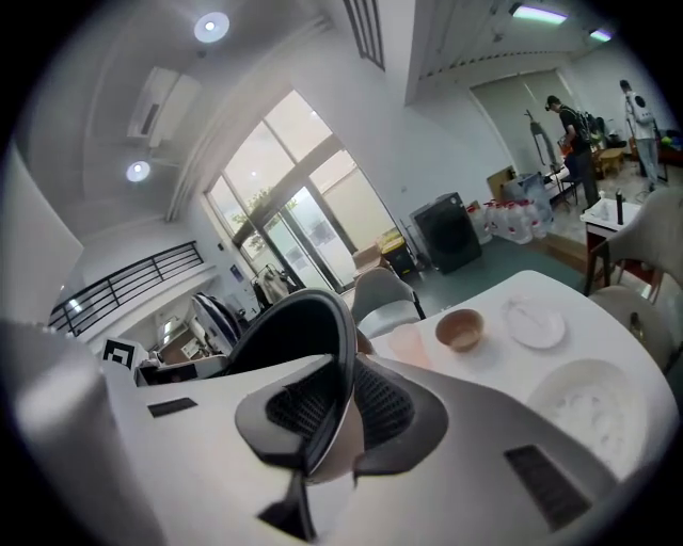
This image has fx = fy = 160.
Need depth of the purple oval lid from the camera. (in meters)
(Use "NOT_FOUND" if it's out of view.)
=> NOT_FOUND
